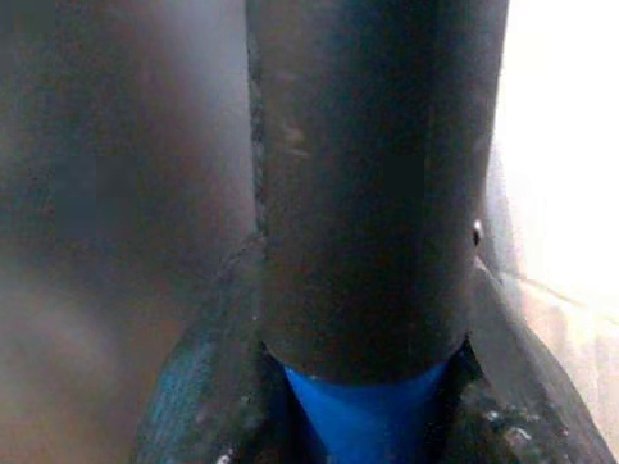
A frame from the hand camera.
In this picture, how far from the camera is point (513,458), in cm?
5.8
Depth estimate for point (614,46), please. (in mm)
316
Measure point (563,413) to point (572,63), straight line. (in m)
0.353
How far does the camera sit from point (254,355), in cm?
6.2
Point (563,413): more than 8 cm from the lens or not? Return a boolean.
False
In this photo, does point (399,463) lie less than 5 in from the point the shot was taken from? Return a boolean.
True
